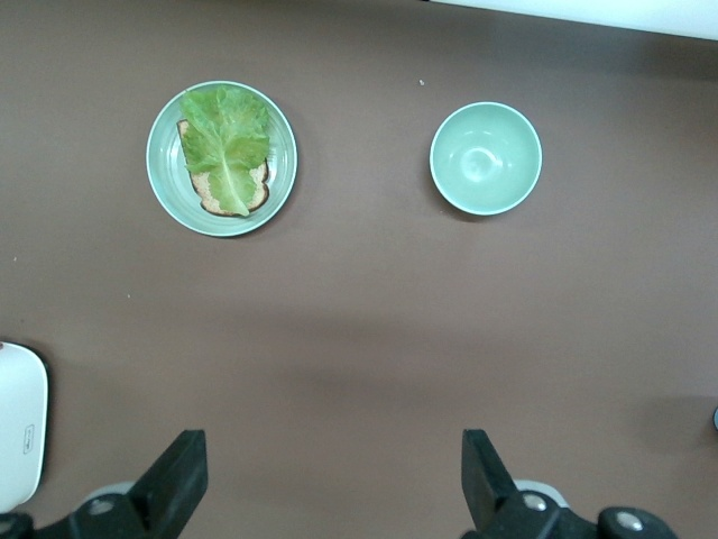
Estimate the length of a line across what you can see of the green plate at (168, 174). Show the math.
Actual size ≈ 20.0 cm
Edge pixels: (146, 158), (296, 158)
Size in pixels = 296 - 146 = 150 px
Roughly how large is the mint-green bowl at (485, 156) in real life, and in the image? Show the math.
Actual size ≈ 13.7 cm
Edge pixels: (485, 102), (485, 215)
Size in pixels = 215 - 102 = 113 px
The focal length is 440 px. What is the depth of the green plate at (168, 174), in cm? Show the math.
Distance = focal length · actual size / size in pixels = 440 · 20.0 / 150 = 58.7 cm
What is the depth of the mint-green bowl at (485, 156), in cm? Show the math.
Distance = focal length · actual size / size in pixels = 440 · 13.7 / 113 = 53.3 cm
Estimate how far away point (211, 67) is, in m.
0.580
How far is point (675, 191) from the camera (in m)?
0.566
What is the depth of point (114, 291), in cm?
60.8
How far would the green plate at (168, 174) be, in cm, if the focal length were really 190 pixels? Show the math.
Distance = focal length · actual size / size in pixels = 190 · 20.0 / 150 = 25.3 cm
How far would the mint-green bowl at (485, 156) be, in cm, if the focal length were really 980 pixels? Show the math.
Distance = focal length · actual size / size in pixels = 980 · 13.7 / 113 = 118.8 cm
